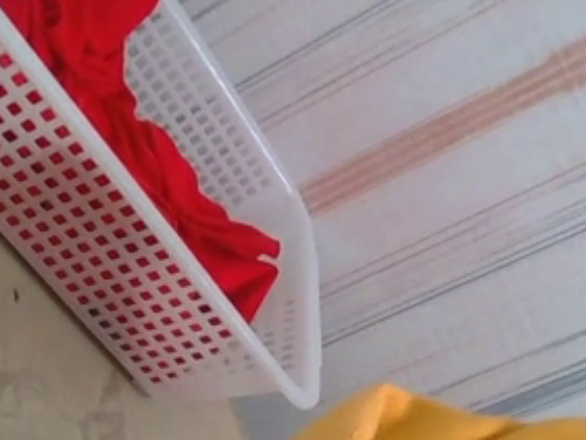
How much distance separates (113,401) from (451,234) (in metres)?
0.32

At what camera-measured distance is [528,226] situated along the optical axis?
0.66m

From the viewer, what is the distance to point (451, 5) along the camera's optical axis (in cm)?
68.2

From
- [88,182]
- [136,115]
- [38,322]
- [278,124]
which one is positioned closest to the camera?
[88,182]

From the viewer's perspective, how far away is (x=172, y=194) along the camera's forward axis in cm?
60.0

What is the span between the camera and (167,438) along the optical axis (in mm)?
531

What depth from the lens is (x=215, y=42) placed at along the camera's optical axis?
740 millimetres

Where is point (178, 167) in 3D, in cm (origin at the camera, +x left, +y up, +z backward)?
(8.6, 3.8, -61.5)

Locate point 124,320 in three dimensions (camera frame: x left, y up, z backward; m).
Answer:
(0.101, -0.060, -0.480)

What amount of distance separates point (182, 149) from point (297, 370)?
0.22m

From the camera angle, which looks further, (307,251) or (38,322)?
(307,251)

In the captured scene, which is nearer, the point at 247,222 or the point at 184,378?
the point at 184,378

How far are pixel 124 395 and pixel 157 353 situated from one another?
1.61 inches

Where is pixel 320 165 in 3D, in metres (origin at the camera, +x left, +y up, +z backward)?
(-0.023, 0.045, -0.710)

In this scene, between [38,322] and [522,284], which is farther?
[522,284]

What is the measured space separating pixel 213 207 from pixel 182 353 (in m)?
0.18

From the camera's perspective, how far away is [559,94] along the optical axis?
657 mm

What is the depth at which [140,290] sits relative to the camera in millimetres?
459

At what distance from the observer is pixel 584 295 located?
64.6 centimetres

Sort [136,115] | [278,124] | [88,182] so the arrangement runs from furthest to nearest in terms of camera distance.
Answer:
[278,124], [136,115], [88,182]

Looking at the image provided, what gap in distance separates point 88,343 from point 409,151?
322 mm

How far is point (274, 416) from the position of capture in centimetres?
71.1

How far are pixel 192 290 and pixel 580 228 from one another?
0.35m
